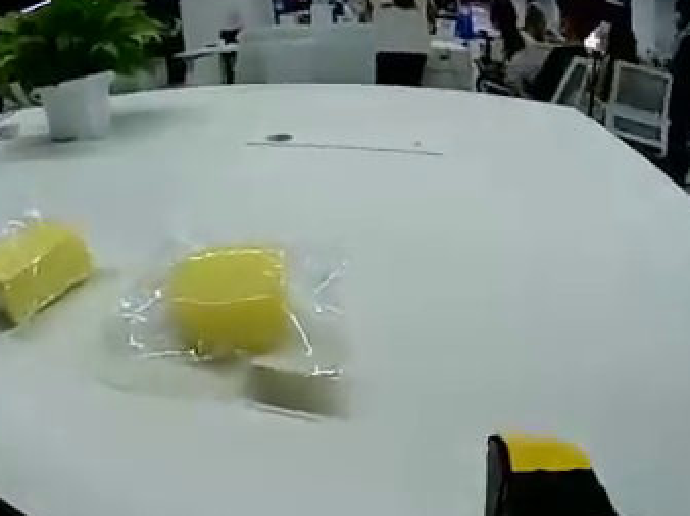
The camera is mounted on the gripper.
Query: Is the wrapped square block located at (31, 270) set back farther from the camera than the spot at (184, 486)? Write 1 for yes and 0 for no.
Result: 1
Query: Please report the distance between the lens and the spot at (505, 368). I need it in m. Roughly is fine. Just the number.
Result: 0.25
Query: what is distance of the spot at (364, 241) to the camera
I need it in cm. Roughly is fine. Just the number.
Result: 37
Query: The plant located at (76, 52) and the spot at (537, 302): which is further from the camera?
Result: plant located at (76, 52)
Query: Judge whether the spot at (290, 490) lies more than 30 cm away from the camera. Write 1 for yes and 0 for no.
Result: 0
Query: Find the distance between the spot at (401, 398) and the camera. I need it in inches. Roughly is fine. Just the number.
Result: 9
